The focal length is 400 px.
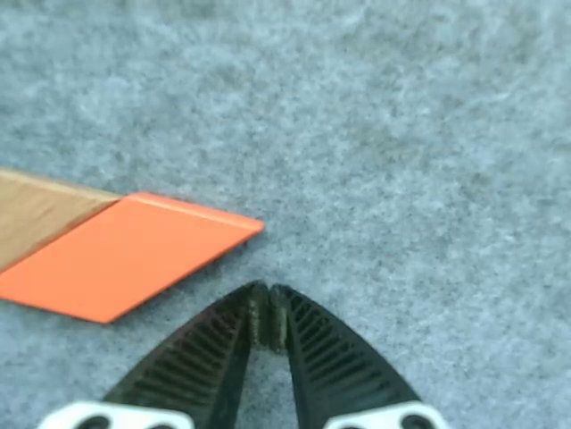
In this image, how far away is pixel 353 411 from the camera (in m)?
0.08

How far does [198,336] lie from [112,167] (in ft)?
0.17

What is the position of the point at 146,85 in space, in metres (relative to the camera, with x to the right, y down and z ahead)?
(-0.039, -0.033, 0.105)

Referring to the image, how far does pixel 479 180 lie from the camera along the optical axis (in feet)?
0.37

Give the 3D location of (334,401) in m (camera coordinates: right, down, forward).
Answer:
(0.007, 0.037, 0.079)

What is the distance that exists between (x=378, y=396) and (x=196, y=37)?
94mm

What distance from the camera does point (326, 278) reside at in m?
0.12

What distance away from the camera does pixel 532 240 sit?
0.12 m

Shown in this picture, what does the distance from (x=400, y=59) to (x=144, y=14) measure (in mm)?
66

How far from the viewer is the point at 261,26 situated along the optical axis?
10.3 cm

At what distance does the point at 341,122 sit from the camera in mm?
108

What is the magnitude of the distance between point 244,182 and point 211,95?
0.02 meters

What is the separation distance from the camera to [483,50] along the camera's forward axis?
0.11 meters

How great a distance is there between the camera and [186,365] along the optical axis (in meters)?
0.09

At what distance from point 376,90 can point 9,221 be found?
0.325ft

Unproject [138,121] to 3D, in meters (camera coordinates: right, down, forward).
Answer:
(-0.042, -0.024, 0.106)

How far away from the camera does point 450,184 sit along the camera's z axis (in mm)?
113

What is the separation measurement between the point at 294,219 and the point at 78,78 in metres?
0.07
